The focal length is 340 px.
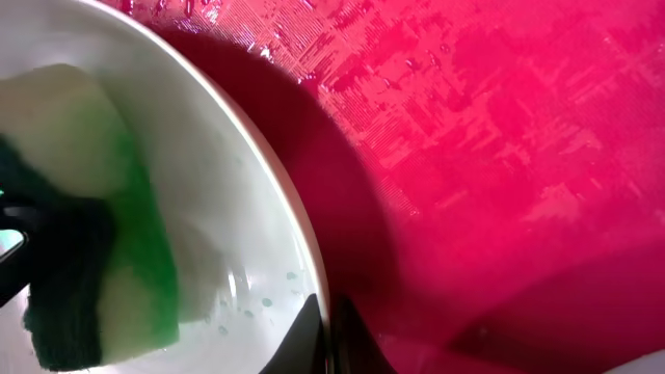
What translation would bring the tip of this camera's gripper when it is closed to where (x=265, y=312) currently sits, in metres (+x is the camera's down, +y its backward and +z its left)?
(0.005, -0.012, 0.020)

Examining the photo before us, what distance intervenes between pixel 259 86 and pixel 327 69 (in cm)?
2.1

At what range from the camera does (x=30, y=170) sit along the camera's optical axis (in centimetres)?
9.8

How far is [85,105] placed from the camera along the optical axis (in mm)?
106

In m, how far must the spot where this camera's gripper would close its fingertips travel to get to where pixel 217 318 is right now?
0.04

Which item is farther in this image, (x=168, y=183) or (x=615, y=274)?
(x=168, y=183)

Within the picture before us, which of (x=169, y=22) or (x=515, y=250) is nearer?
(x=515, y=250)

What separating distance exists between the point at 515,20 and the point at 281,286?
0.295ft

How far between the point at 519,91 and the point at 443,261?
4.3cm

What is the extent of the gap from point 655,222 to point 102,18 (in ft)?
0.49

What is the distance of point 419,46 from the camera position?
0.08 metres

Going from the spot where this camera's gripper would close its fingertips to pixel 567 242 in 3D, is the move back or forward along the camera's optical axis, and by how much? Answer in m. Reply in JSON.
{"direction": "back", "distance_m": 0.020}

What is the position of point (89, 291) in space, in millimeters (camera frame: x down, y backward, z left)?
(34, -109, 78)

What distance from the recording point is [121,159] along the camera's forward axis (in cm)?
10.8

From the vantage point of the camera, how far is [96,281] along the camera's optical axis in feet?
0.36

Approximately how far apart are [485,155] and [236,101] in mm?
68

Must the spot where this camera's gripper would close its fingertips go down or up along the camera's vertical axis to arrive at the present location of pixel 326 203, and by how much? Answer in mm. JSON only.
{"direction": "up", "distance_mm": 30}

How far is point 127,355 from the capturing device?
111mm

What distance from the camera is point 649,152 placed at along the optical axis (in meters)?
0.07

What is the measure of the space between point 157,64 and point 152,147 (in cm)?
2.6

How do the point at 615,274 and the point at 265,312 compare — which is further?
the point at 265,312

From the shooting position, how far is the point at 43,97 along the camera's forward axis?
102 mm

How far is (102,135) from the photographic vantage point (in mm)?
106

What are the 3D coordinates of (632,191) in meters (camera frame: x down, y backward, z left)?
(0.001, -0.068, -0.062)

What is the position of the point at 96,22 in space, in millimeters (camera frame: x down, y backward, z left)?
(-49, -100, 70)
